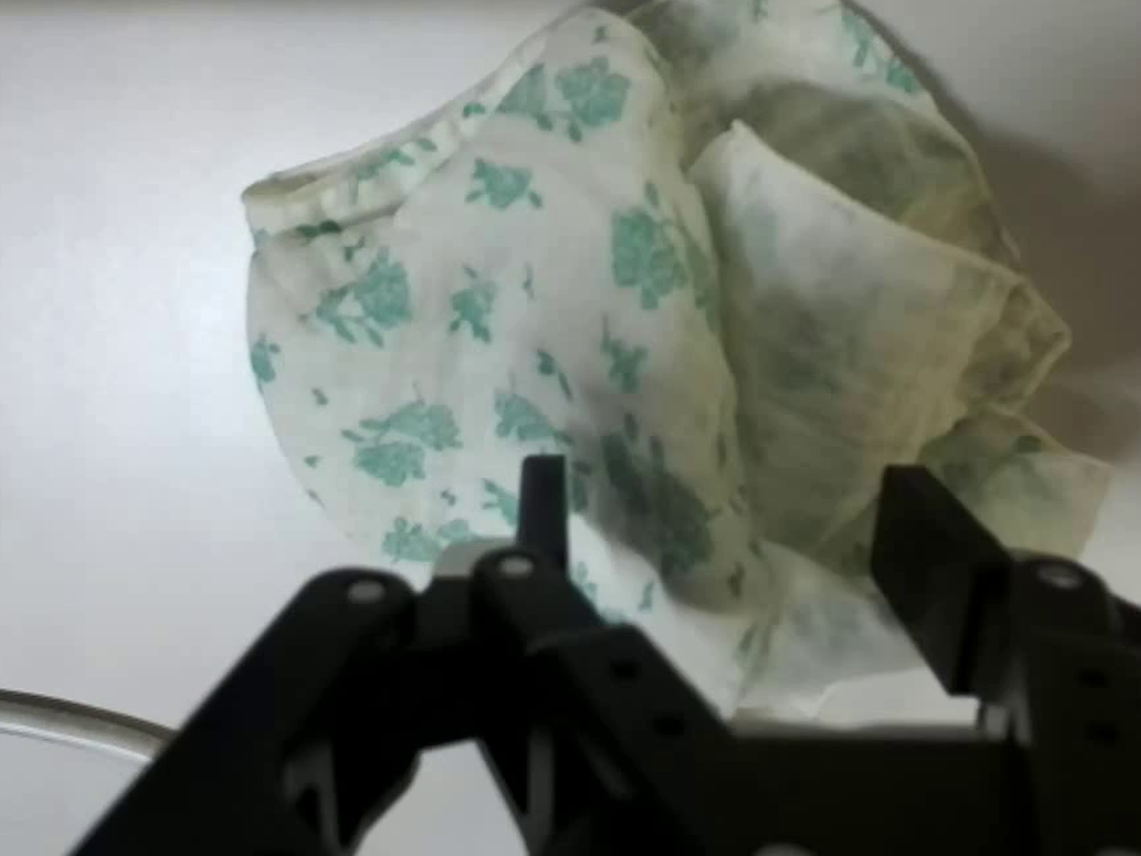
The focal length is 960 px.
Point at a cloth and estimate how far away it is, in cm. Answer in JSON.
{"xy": [655, 271], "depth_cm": 15.7}
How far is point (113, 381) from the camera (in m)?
0.233
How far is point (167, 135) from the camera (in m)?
0.213
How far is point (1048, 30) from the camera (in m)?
0.197
